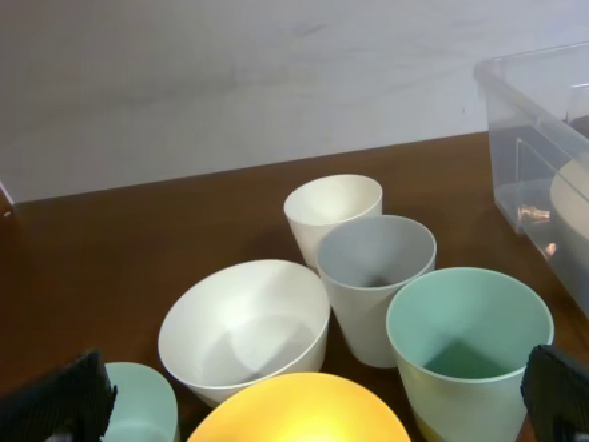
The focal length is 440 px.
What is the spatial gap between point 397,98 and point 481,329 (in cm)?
39.7

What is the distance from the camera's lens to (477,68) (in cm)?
37.0

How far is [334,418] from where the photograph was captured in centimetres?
24.0

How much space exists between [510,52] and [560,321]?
378 mm

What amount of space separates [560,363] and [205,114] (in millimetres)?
589

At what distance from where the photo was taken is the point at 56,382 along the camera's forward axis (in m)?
0.081

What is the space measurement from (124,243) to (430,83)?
17.07 inches

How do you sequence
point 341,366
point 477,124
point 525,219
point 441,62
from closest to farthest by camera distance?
point 341,366, point 525,219, point 441,62, point 477,124

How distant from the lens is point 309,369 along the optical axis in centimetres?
29.0

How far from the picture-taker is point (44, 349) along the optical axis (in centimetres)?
39.3

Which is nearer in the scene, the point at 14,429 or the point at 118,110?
the point at 14,429

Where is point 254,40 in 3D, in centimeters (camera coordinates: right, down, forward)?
(-5.0, -23.1, 55.6)

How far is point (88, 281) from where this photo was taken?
47.5 centimetres

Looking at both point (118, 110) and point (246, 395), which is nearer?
point (246, 395)

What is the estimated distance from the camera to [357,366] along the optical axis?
0.300 meters

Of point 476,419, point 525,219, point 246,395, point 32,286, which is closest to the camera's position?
point 476,419

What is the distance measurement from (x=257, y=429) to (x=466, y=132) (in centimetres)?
48.9

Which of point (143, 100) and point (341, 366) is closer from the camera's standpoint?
point (341, 366)

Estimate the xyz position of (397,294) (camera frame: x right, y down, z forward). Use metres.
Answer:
(0.055, 0.039, 0.230)

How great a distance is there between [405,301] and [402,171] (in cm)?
32.3

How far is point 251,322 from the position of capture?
36.0 centimetres

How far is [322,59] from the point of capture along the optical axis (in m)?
0.557

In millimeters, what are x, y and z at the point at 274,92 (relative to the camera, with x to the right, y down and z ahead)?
(-26, -173, 587)
